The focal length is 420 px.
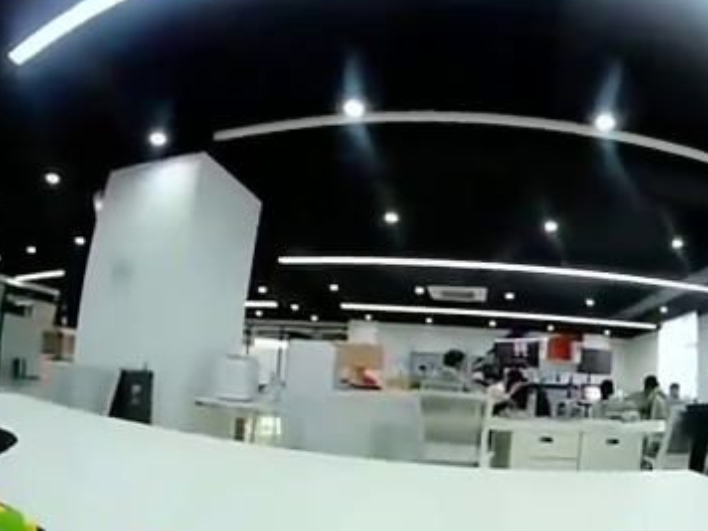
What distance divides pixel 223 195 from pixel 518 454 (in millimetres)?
2879

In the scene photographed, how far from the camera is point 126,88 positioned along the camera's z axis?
2.900 meters

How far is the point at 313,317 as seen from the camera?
555.9 centimetres

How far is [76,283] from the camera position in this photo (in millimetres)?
3070

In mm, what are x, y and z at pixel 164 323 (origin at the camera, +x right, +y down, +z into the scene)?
(-1330, 350, 2722)

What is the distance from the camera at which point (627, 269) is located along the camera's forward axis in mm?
4969

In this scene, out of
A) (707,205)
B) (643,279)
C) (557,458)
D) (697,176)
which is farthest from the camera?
(643,279)

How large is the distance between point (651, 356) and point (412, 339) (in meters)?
3.578

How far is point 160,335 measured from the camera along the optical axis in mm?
2704

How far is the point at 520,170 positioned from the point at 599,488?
3473 mm

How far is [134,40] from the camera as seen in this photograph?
2427mm

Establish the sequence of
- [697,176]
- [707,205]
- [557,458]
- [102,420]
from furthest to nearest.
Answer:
[707,205] > [697,176] > [557,458] > [102,420]

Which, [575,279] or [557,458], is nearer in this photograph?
[557,458]

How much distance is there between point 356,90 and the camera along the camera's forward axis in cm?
300.3

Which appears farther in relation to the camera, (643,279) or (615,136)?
(643,279)

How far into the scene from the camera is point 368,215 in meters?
4.955

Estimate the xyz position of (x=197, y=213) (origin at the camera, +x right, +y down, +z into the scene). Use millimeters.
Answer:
(-1171, -425, 3029)

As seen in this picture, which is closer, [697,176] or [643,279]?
[697,176]

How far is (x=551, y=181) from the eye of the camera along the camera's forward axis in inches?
148.42

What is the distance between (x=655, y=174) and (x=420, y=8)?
264.5 centimetres

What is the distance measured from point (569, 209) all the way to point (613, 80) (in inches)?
79.18

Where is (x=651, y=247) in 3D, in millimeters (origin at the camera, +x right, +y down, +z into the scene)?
(3699, -412, 4384)

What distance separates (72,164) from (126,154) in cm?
79.1
